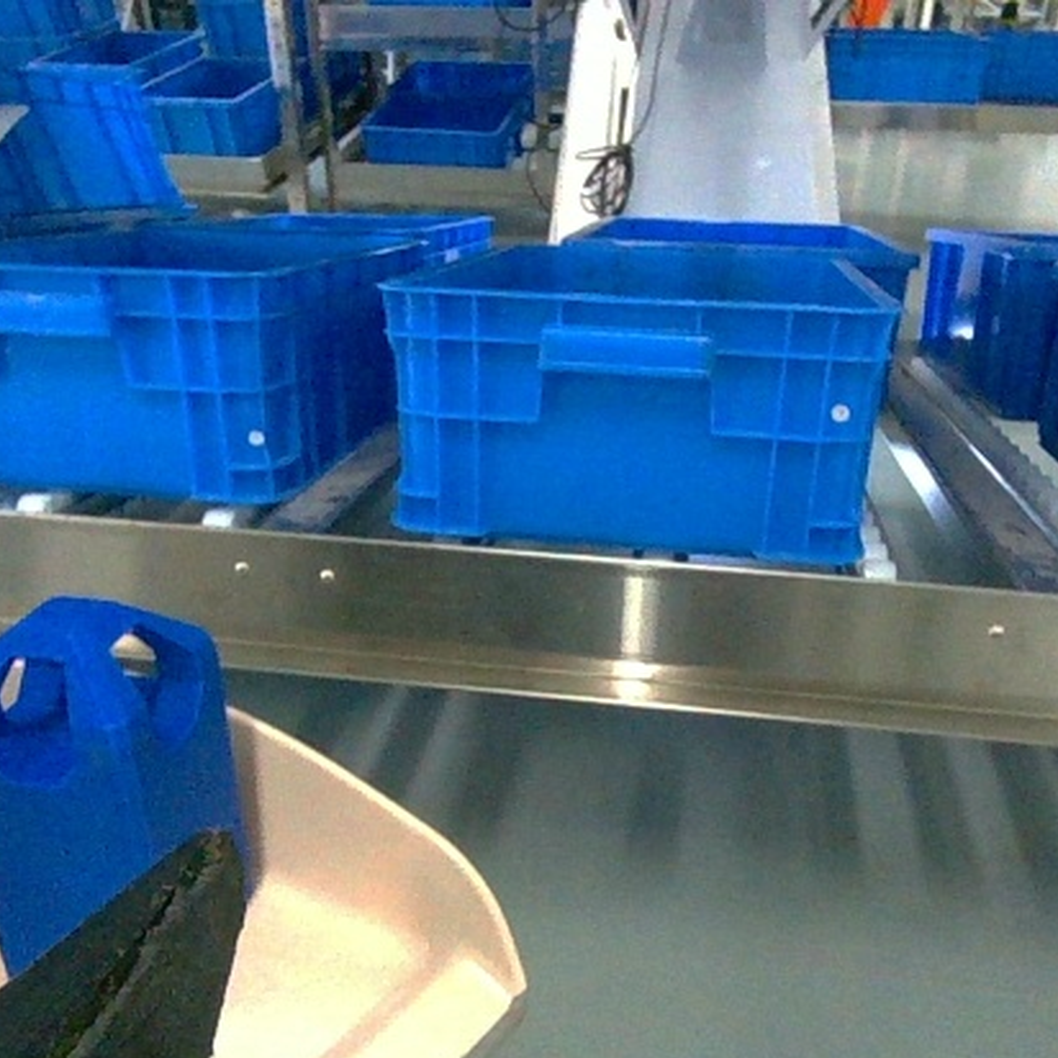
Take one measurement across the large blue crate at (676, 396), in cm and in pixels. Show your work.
Physical span ≈ 29.5 cm
Edge pixels: (400, 375), (876, 412)
Span in pixels = √((876 - 400)² + (412 - 375)²) = 477 px
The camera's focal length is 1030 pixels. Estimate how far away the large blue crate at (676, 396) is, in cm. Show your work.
Depth = focal length × physical span / span in pixels = 1030 × 29.5 / 477 = 63.7 cm
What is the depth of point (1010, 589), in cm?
65.3
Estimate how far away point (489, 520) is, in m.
0.69
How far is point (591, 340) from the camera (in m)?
0.60
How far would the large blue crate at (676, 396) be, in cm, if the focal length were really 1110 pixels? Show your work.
Depth = focal length × physical span / span in pixels = 1110 × 29.5 / 477 = 68.6 cm
